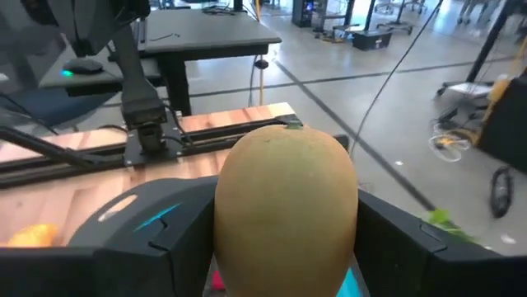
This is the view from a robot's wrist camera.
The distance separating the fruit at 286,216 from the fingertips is 3.2 cm.
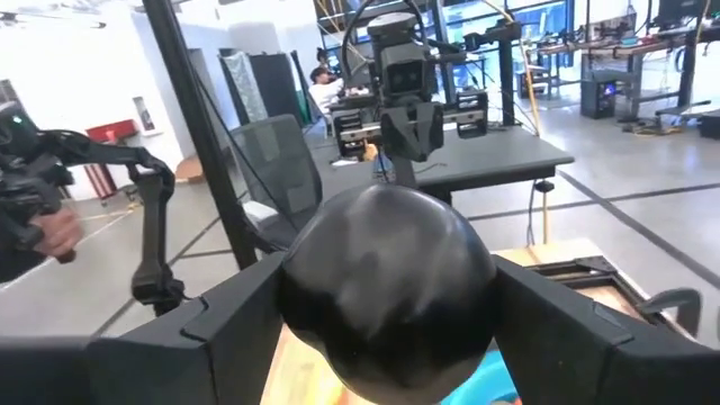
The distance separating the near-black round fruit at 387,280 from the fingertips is 3.1 cm.
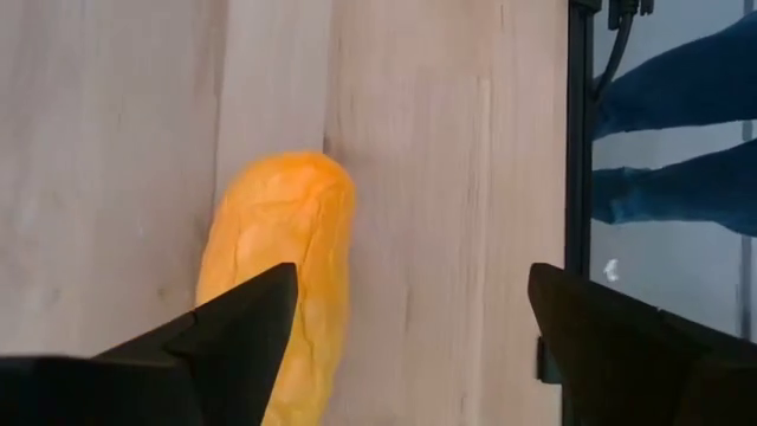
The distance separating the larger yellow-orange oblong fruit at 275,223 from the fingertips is 5.4 cm.
